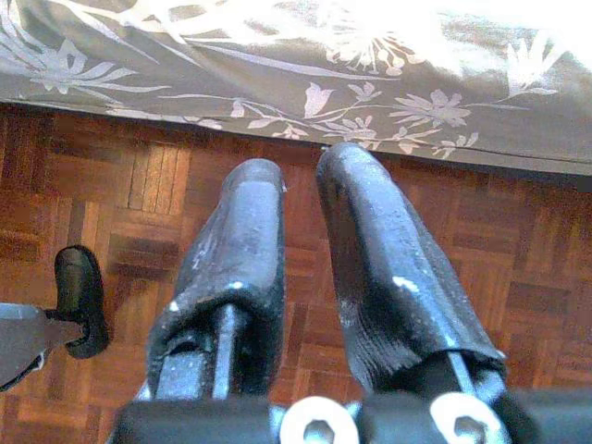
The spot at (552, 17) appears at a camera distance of 29.0 cm.
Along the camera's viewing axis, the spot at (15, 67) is 38.1 cm out.
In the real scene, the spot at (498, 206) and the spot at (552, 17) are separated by 50.8 cm, point to point.
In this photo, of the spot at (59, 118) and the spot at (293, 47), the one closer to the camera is the spot at (293, 47).
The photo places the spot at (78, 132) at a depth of 68.2 cm.
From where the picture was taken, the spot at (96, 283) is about 67.9 cm away.
